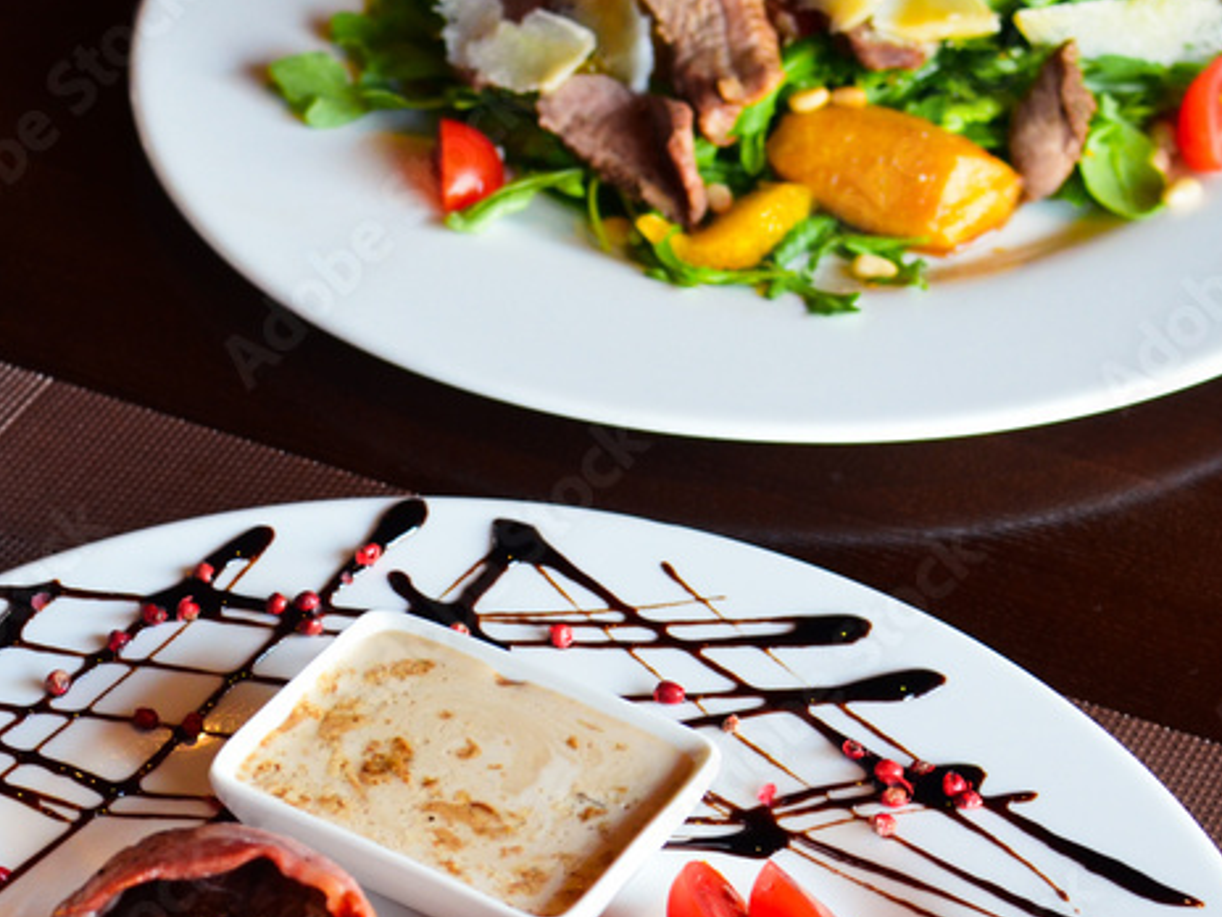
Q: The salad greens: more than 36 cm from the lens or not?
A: yes
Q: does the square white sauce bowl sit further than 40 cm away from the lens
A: yes
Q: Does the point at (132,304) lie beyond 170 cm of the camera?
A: no
